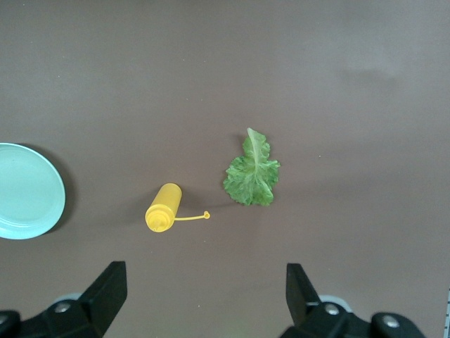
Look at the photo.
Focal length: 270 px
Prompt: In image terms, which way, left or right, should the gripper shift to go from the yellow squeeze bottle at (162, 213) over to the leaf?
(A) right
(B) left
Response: A

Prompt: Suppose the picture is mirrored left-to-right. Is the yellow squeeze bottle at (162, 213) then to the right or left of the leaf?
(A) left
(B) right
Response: B

